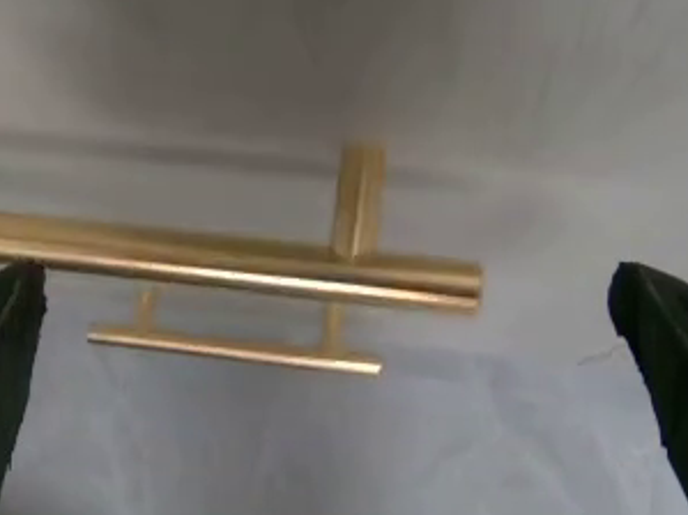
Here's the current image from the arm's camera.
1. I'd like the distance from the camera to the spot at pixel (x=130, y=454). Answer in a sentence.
The distance from the camera to the spot at pixel (x=130, y=454) is 52.4 cm.
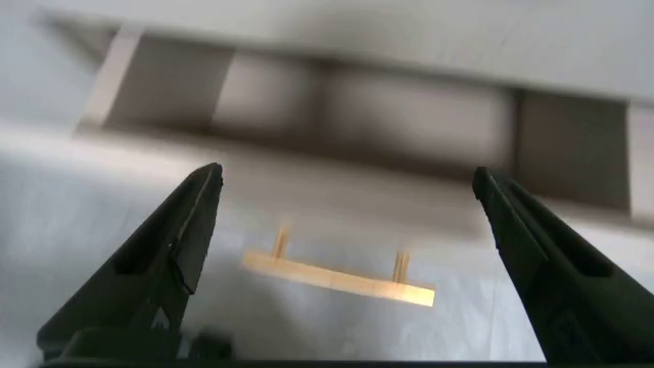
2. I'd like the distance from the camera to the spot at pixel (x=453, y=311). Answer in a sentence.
The distance from the camera to the spot at pixel (x=453, y=311) is 60.8 cm.
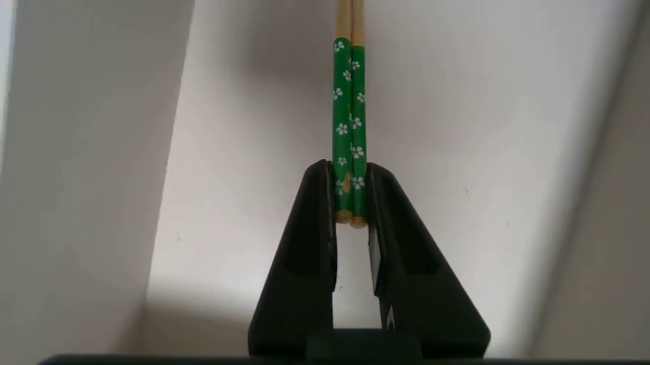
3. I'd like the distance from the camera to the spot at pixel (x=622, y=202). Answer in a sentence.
The distance from the camera to the spot at pixel (x=622, y=202) is 22.2 cm.
